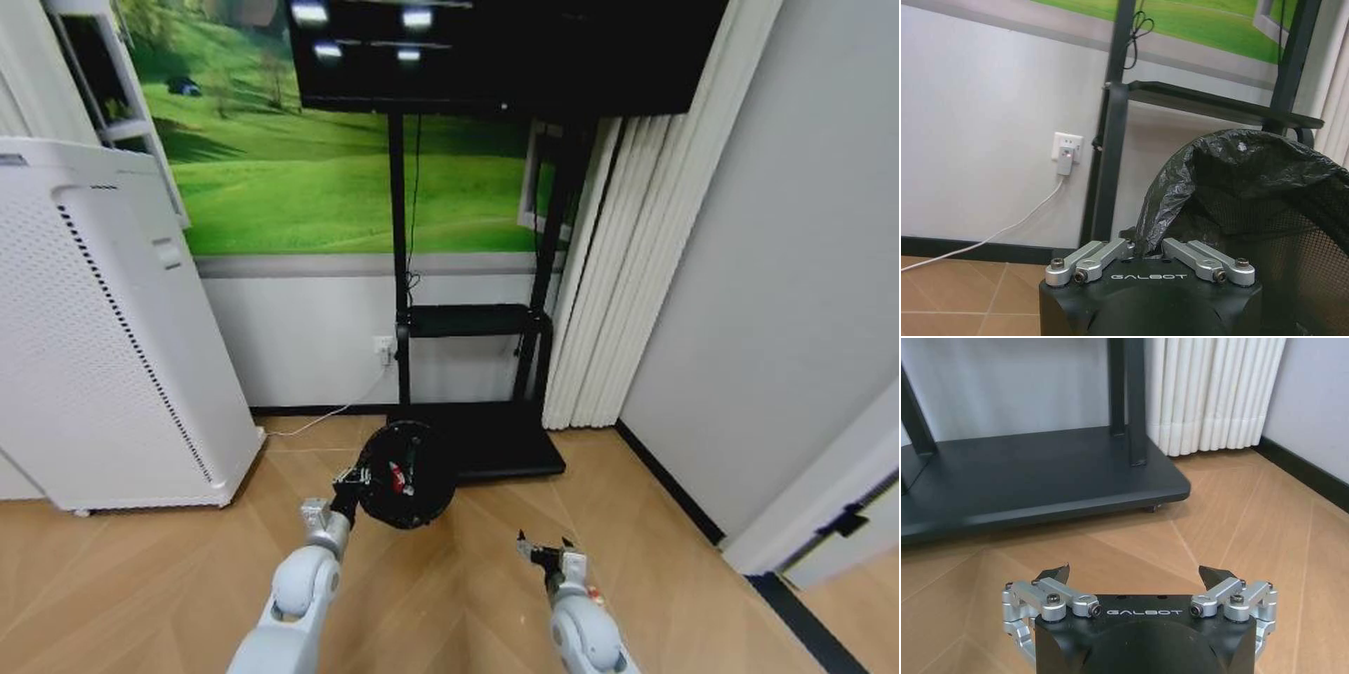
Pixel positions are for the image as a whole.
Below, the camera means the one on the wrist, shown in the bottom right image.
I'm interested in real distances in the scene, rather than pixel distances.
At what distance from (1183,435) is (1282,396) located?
0.314 meters

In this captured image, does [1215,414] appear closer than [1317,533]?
No

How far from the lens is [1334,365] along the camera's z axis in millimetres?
651

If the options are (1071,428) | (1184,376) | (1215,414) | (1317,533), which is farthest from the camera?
(1071,428)

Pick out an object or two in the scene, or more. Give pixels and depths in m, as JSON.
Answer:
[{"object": "floor", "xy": [1236, 514], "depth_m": 0.652}]

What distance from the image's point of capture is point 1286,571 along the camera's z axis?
50.8 cm

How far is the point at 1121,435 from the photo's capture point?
2.666 ft

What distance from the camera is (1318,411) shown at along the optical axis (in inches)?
27.73

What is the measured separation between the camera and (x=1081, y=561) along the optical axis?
52.6 centimetres

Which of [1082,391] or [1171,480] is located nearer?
[1171,480]

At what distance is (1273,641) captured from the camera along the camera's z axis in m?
0.399

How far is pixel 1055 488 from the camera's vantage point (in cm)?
58.0

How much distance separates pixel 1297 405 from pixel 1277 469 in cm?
18.6

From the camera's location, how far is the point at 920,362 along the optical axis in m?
0.711

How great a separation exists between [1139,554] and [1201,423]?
48.6cm

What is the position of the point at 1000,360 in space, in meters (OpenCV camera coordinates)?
(-0.334, -0.406, 0.747)

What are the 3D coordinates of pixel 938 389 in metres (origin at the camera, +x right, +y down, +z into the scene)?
(-0.507, -0.327, 0.753)

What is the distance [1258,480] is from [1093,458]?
1.552 ft
